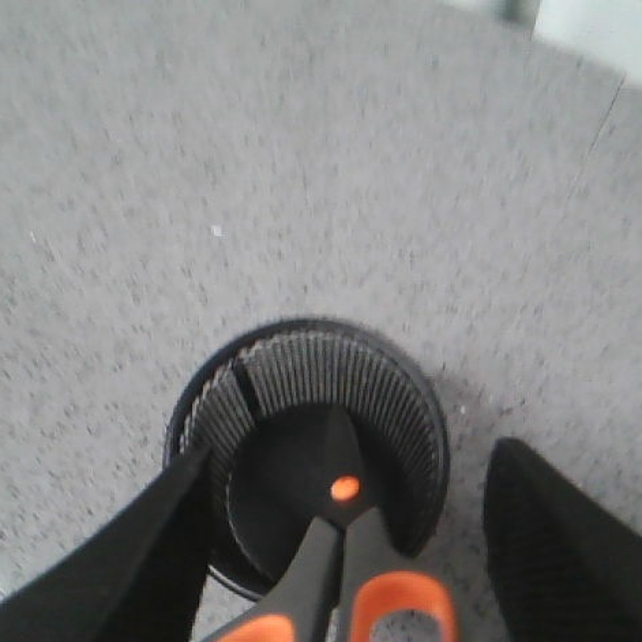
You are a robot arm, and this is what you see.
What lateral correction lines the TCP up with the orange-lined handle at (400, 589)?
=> Just about 0.9cm right.
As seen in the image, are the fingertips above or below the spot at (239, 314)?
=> The fingertips appear below the spot at (239, 314) in the image.
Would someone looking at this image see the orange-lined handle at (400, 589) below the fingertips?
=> Yes.
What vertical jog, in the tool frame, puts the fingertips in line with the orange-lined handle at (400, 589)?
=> Around 2.5cm down, I think.
